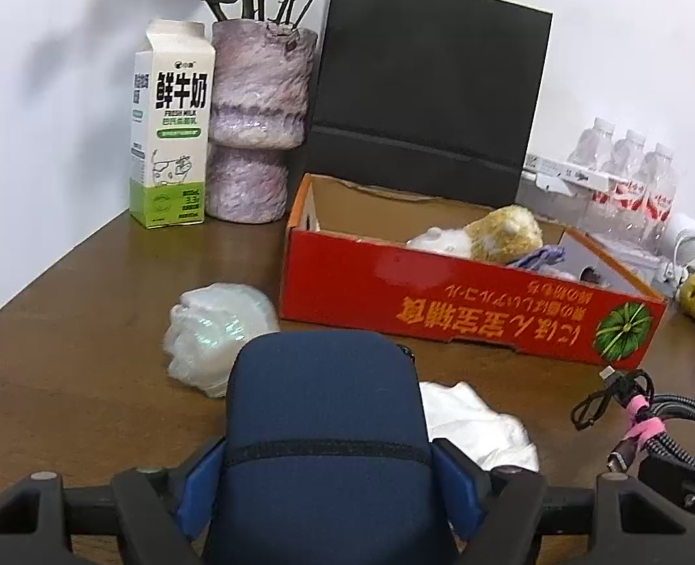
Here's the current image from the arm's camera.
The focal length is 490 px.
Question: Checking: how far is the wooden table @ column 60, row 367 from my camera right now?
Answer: 253 mm

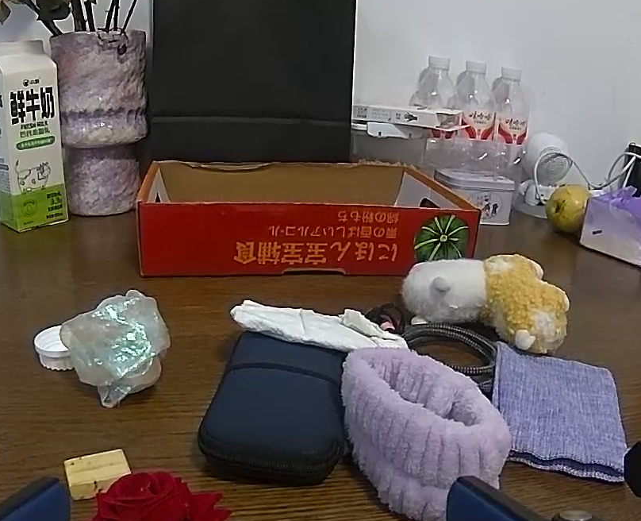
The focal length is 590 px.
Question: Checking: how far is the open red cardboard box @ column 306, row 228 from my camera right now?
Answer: 534 mm

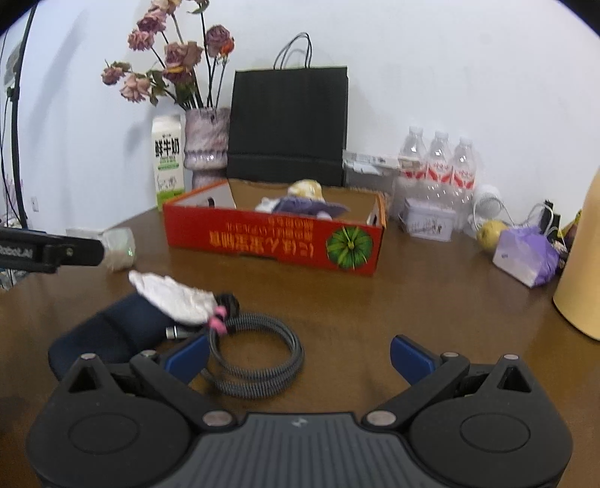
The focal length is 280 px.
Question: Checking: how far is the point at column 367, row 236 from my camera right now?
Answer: 330 mm

